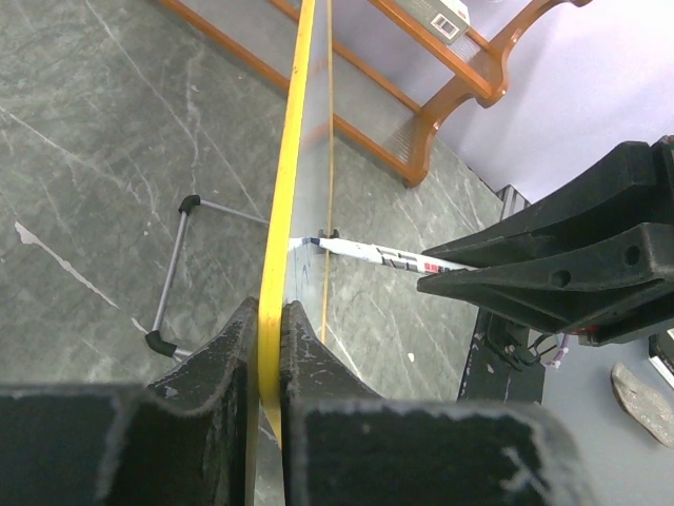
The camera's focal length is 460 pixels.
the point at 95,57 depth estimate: 43.7cm.
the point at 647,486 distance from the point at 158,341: 69.2cm.
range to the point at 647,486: 65.9cm.
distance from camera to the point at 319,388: 7.9cm.
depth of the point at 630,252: 19.1cm.
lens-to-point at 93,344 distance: 31.5cm.
